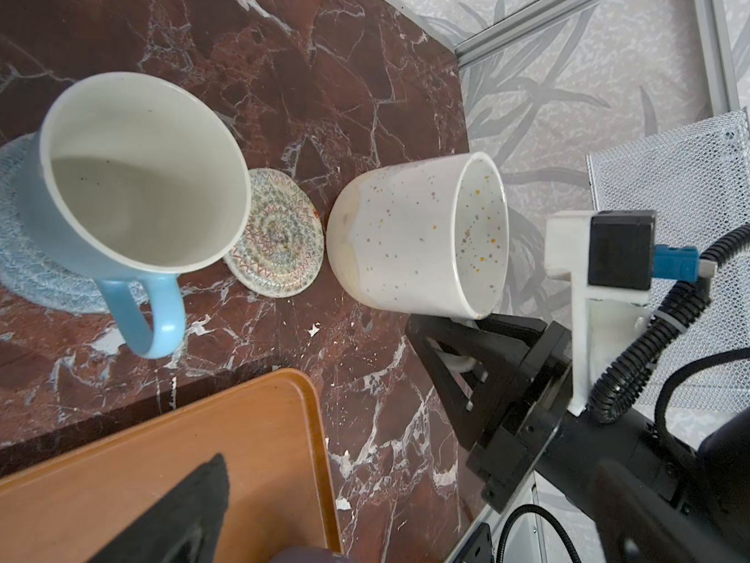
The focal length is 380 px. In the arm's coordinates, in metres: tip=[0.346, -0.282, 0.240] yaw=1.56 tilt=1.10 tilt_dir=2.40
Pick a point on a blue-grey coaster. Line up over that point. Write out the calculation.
Blue-grey coaster: pixel (1, 236)
Going straight down, the gripper lands at: (100, 424)
Gap right in the image ≈ -0.061 m
Gap up in the image ≈ 0.093 m
Image right, in the arm's axes = (cos(yaw), sin(yaw)) = (cos(1.56), sin(1.56)) = (0.011, 1.000)
Image up, in the arm's axes = (-sin(yaw), cos(yaw)) = (-1.000, 0.011)
Move = gap right · image right + gap up · image up = -0.061 · (0.011, 1.000) + 0.093 · (-1.000, 0.011) = (-0.094, -0.060) m
Goal = tip + move = (0.346, -0.282) + (-0.094, -0.060) = (0.252, -0.342) m
Distance to move = √((-0.094)² + (-0.060)²) = 0.112 m
Lined up to begin with (within 0.02 m)? 0.112 ≥ 0.02, so no
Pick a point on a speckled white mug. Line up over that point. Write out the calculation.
Speckled white mug: pixel (413, 236)
Going straight down, the gripper lands at: (100, 424)
Gap right in the image ≈ 0.066 m
Gap up in the image ≈ 0.091 m
Image right, in the arm's axes = (cos(yaw), sin(yaw)) = (cos(1.56), sin(1.56)) = (0.011, 1.000)
Image up, in the arm's axes = (-sin(yaw), cos(yaw)) = (-1.000, 0.011)
Move = gap right · image right + gap up · image up = 0.066 · (0.011, 1.000) + 0.091 · (-1.000, 0.011) = (-0.090, 0.067) m
Goal = tip + move = (0.346, -0.282) + (-0.090, 0.067) = (0.256, -0.215) m
Distance to move = √((-0.090)² + 0.067²) = 0.112 m
Lined up to begin with (within 0.02 m)? 0.112 ≥ 0.02, so no
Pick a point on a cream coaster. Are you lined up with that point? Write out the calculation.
Cream coaster: pixel (280, 247)
Going straight down, the gripper lands at: (100, 424)
Gap right in the image ≈ 0.105 m
Gap up in the image ≈ 0.129 m
Image right, in the arm's axes = (cos(yaw), sin(yaw)) = (cos(1.56), sin(1.56)) = (0.011, 1.000)
Image up, in the arm's axes = (-sin(yaw), cos(yaw)) = (-1.000, 0.011)
Move = gap right · image right + gap up · image up = 0.105 · (0.011, 1.000) + 0.129 · (-1.000, 0.011) = (-0.128, 0.106) m
Goal = tip + move = (0.346, -0.282) + (-0.128, 0.106) = (0.218, -0.176) m
Distance to move = √((-0.128)² + 0.106²) = 0.166 m
Lined up (within 0.02 m)? 0.166 ≥ 0.02, so no
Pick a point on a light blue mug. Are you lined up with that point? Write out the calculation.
Light blue mug: pixel (141, 177)
Going straight down, the gripper lands at: (100, 424)
Gap right in the image ≈ -0.012 m (as if seen from straight overhead; perspective puts the point's pixel right of the landing spot)
Gap up in the image ≈ 0.140 m
Image right, in the arm's axes = (cos(yaw), sin(yaw)) = (cos(1.56), sin(1.56)) = (0.011, 1.000)
Image up, in the arm's axes = (-sin(yaw), cos(yaw)) = (-1.000, 0.011)
Move = gap right · image right + gap up · image up = -0.012 · (0.011, 1.000) + 0.140 · (-1.000, 0.011) = (-0.140, -0.010) m
Goal = tip + move = (0.346, -0.282) + (-0.140, -0.010) = (0.206, -0.292) m
Distance to move = √((-0.140)² + (-0.010)²) = 0.140 m
Lined up (within 0.02 m)? 0.140 ≥ 0.02, so no
